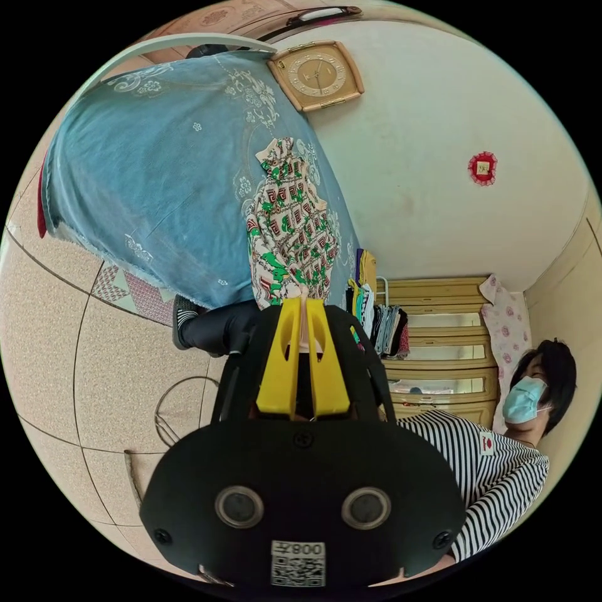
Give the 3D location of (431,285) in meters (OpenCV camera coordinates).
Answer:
(1.624, -0.267, 1.876)

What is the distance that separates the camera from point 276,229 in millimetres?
450

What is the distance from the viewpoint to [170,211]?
20.5 centimetres

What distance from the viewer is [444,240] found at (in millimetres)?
1314

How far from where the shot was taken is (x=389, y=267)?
77.27 inches

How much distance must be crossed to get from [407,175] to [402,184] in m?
0.083

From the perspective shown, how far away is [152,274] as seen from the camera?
0.364 m

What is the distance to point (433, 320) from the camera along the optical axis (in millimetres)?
1769

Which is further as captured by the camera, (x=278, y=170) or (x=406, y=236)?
(x=406, y=236)

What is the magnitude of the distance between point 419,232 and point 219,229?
1.702 meters

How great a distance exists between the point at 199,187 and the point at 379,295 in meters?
2.192

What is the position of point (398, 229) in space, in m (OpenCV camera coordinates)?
(0.861, -0.699, 1.375)

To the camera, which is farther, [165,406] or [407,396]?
[407,396]

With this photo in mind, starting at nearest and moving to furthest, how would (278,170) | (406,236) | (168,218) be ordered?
(168,218) < (278,170) < (406,236)

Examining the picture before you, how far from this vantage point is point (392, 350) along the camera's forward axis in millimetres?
1238

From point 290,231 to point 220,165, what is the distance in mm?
284

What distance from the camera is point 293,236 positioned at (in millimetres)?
524

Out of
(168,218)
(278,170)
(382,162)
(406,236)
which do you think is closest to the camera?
(168,218)

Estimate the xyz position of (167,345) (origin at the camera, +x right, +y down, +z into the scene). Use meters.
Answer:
(-0.612, 0.178, 0.635)

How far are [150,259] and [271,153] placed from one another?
43.9 centimetres

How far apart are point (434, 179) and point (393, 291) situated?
1473mm

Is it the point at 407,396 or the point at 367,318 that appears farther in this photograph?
the point at 407,396

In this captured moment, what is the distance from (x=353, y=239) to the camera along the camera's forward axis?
4.631 feet
